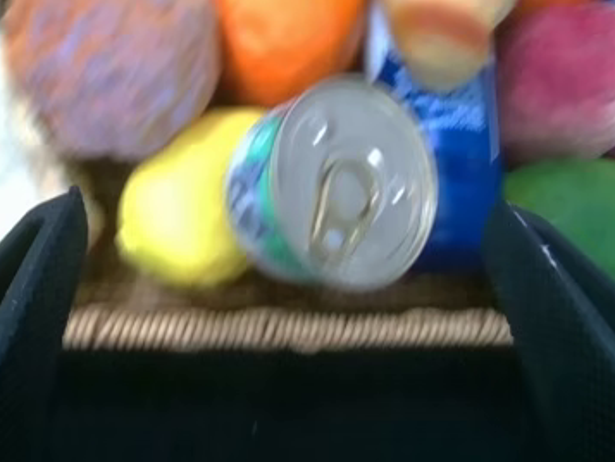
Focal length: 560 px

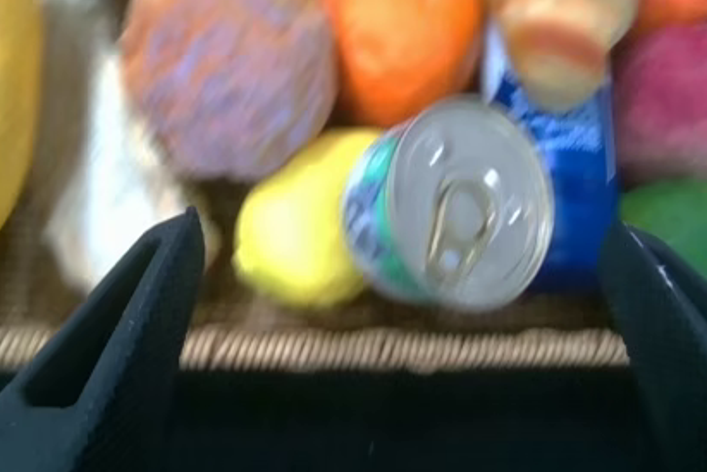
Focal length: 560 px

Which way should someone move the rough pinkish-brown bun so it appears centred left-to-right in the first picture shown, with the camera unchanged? Right
